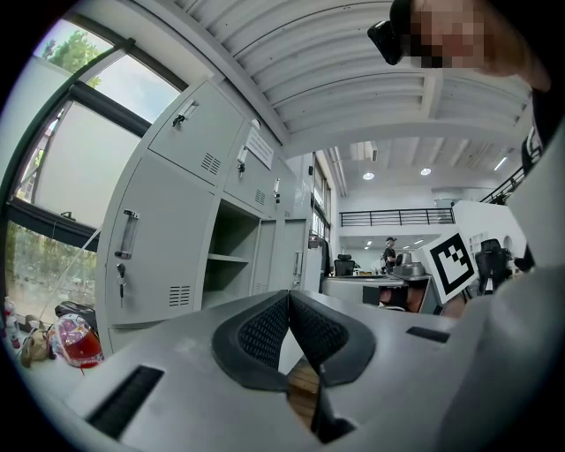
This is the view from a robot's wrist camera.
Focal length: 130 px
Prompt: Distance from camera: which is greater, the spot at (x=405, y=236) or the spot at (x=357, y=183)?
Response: The spot at (x=357, y=183).

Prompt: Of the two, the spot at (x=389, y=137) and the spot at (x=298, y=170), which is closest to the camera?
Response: The spot at (x=389, y=137).

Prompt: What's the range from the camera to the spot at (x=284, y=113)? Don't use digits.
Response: One hundred forty-two centimetres.

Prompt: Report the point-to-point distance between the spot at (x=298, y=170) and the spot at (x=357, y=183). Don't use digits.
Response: Five hundred twenty-two centimetres.

